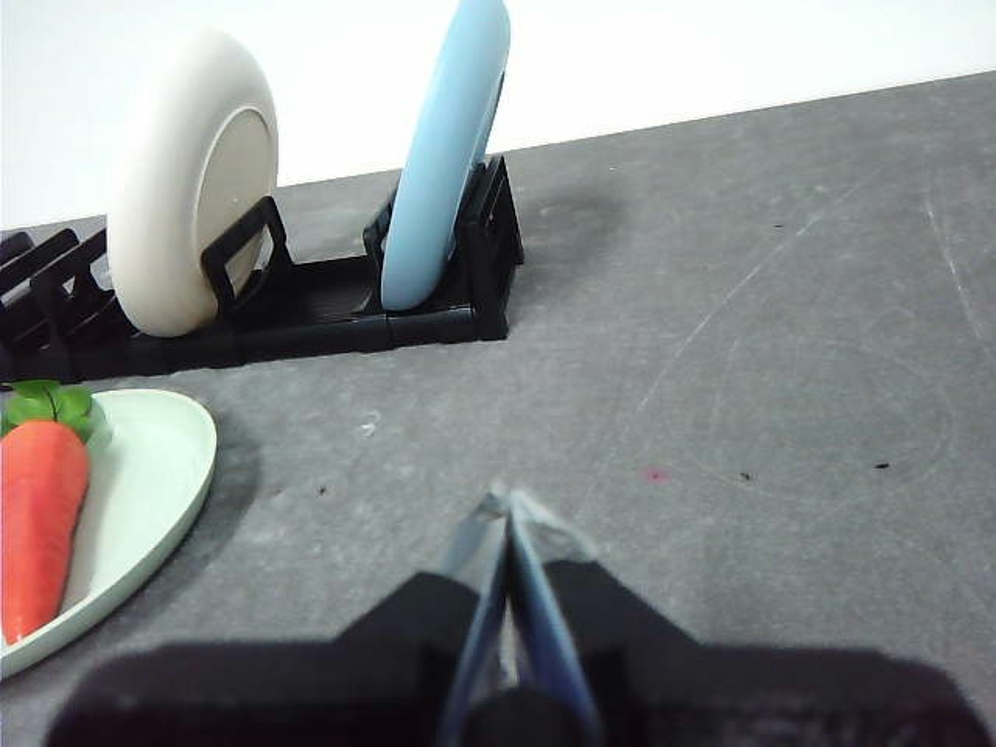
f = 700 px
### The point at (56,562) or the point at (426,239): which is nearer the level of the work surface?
point at (56,562)

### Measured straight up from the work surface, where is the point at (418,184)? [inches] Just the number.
4.2

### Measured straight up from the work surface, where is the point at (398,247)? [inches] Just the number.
2.9

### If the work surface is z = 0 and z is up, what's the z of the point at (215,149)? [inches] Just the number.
5.2

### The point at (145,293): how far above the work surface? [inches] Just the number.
2.9

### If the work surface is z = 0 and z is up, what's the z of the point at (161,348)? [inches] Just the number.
0.8

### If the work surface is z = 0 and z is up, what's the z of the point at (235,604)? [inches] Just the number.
0.0

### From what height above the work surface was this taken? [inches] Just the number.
8.4

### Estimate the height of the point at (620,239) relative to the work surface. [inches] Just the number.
0.0

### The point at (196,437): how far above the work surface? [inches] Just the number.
0.7

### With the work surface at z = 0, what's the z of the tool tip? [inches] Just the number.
4.7

